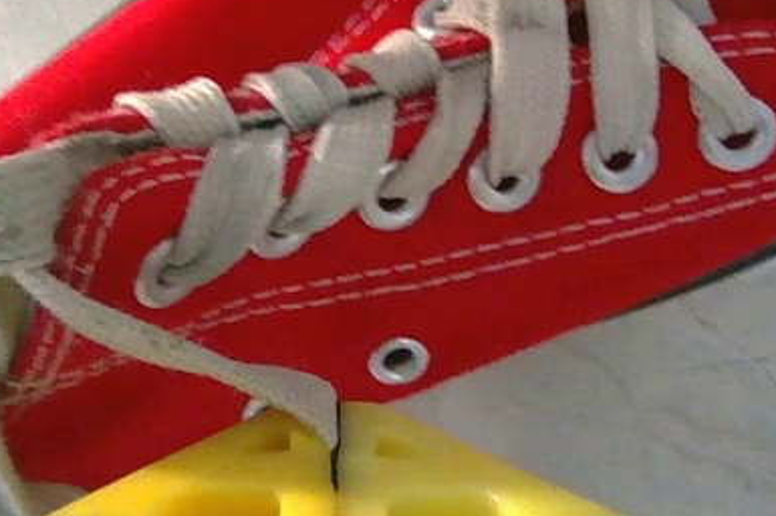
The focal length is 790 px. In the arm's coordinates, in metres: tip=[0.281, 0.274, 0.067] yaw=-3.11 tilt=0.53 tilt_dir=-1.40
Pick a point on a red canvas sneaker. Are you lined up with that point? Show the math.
Red canvas sneaker: at (597, 51)
Where the gripper would land: (343, 410)
Error right in the picture ≈ 0.034 m
Error up in the picture ≈ 0.048 m
Picture right, in the arm's axes = (cos(yaw), sin(yaw)) = (cos(-3.11), sin(-3.11)) = (-1.000, -0.032)
Picture up, in the arm's axes = (-sin(yaw), cos(yaw)) = (0.032, -1.000)
Move = error right × picture right + error up × picture up = 0.034 × (-1.000, -0.032) + 0.048 × (0.032, -1.000) = (-0.032, -0.049) m
Target = tip + move = (0.281, 0.274) + (-0.032, -0.049) = (0.249, 0.225) m
Distance to move = √((-0.032)² + (-0.049)²) = 0.059 m
Lined up (within 0.02 m)? 0.059 ≥ 0.02, so no
